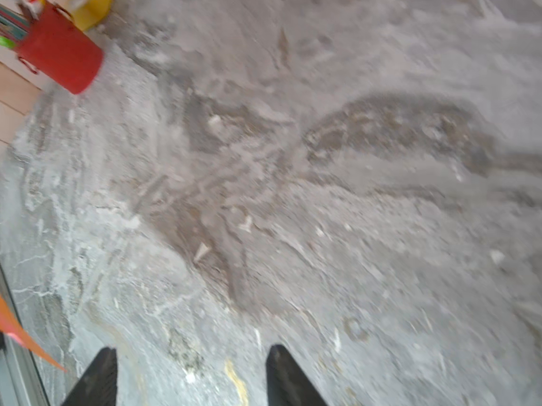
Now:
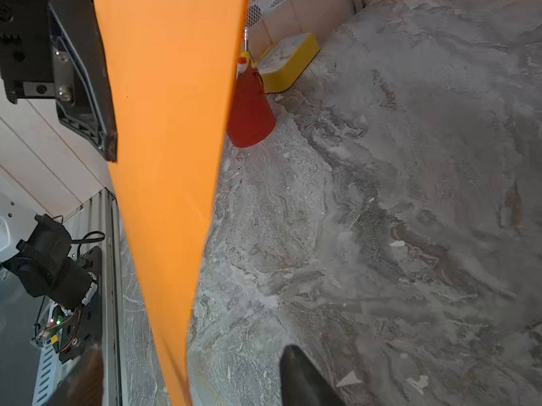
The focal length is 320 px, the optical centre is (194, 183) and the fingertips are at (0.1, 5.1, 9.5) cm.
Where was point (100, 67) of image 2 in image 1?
out of view
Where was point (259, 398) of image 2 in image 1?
[143, 308]
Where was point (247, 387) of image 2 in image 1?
[132, 305]
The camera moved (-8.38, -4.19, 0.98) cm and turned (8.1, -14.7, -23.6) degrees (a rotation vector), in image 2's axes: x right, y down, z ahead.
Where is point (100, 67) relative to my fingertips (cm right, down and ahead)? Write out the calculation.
In image 1: out of view, so can't triangulate
Depth by eye ≈ 14.0 cm
Right of the camera ≈ -4.1 cm
Down from the camera ≈ -4.7 cm
From the fingertips = (right, down, depth) - fingertips = (-4.1, -4.7, 14.0) - (0.1, 5.1, 9.5) = (-4.2, -9.8, 4.5) cm
Would closing now pinch that exact spot? no
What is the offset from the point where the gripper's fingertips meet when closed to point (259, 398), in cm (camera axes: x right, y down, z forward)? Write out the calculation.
In image 1: (143, 308)
Lens distortion: small
Corrected for the turn = (143, 308) rotated by (-8.1, 14.7, 23.6) degrees = (166, 342)
Shift in x = 166 - 259 = -93 px
Pixels from centre = 166 - 194 = -28 px
Depth = (focal length × move right - pixels from centre × move ahead) / shift = (320 × (-8.38) - (-28) × 0.98) / (-93) = (-2681.6 - (-27.44)) / (-93) = -2654.16 / (-93) = 28.5 cm
Right of the camera ≈ 5.9 cm
Down from the camera ≈ 17.9 cm
From the fingertips = (right, down, depth) - fingertips = (5.9, 17.9, 28.5) - (0.1, 5.1, 9.5) = (5.8, 12.8, 19.0) cm
Would closing now pinch that exact spot? no
